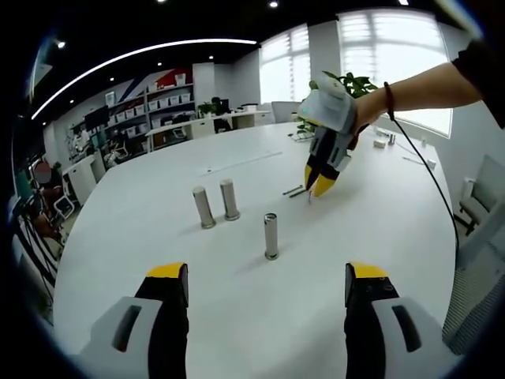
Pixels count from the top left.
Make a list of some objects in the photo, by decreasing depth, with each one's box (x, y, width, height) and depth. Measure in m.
1. white storage bin: [170, 96, 10, 9], 3.867 m
2. white storage bin: [152, 118, 9, 11], 3.822 m
3. white storage bin: [159, 98, 10, 10], 3.711 m
4. white storage bin: [175, 73, 11, 13], 3.704 m
5. white storage bin: [148, 100, 11, 11], 3.538 m
6. white storage bin: [135, 105, 9, 10], 3.374 m
7. white desk: [145, 111, 126, 41], 3.225 m
8. gray chair: [271, 101, 30, 22], 1.588 m
9. green potted plant: [297, 71, 80, 68], 0.588 m
10. silver metal cylinder: [193, 186, 23, 43], 0.248 m
11. silver metal cylinder: [220, 179, 20, 42], 0.239 m
12. silver metal cylinder: [264, 213, 15, 48], 0.168 m

